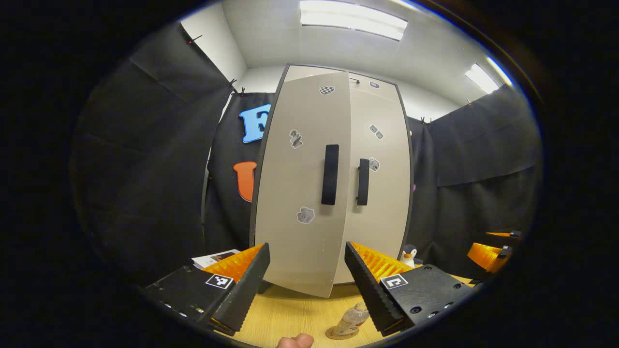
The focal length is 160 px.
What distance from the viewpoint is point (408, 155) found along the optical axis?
0.450 meters

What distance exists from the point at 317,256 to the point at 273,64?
2583 mm

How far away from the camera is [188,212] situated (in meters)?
0.642

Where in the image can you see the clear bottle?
[352,319]

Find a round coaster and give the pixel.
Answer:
(338, 333)

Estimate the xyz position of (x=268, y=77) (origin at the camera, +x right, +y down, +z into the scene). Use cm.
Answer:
(-56.2, -154.9, 164.7)

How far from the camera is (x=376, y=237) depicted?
40.2cm

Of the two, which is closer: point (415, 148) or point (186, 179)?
point (186, 179)

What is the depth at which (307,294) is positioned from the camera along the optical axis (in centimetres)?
30.2

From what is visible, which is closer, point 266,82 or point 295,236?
point 295,236

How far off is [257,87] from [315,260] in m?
2.138

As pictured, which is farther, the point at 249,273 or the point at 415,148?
the point at 415,148

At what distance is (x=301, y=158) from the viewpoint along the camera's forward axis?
378 mm

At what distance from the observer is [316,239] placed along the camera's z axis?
32.7 centimetres

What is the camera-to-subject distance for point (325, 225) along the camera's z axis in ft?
1.070

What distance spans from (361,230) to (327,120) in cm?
35.8

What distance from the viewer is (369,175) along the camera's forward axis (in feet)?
1.385

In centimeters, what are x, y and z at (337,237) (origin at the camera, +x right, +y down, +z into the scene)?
(6.2, 15.0, 31.2)

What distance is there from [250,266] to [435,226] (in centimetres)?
143.6
